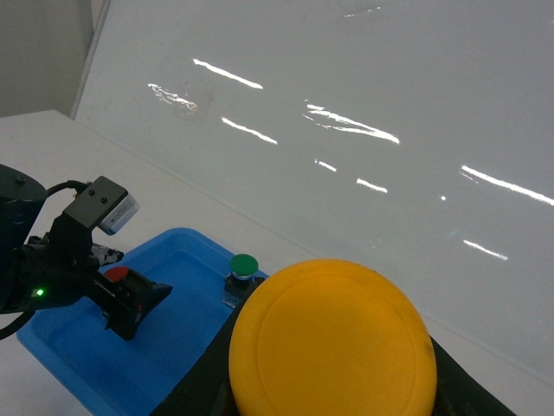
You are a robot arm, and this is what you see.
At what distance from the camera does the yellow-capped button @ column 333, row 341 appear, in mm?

66 mm.

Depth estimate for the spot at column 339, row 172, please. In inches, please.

24.0 in.

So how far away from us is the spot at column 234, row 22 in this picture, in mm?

668 mm.

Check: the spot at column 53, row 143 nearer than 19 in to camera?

No.

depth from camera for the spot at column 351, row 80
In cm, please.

58.8 cm.

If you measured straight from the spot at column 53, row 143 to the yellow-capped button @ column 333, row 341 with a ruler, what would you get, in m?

0.865 m.

